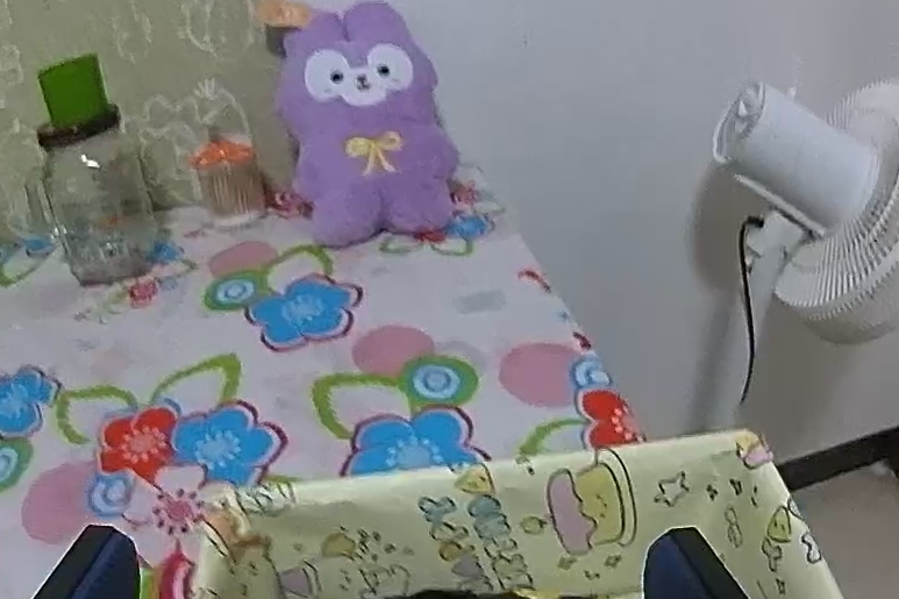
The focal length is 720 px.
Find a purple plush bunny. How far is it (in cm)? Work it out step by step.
Location: (379, 162)
Edges: (295, 138), (435, 108)
Apparent size = sqrt((435 - 295)^2 + (138 - 108)^2) = 143 px
Actual size ≈ 11.9 cm
Depth = focal length * actual size / apparent size = 720 * 11.9 / 143 = 59.9 cm
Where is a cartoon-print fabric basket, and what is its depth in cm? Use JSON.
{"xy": [559, 523], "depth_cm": 24.3}
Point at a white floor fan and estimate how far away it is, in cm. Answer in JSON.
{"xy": [870, 187], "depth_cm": 56.2}
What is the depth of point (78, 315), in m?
0.537
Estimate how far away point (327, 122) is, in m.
0.560
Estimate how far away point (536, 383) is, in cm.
41.9
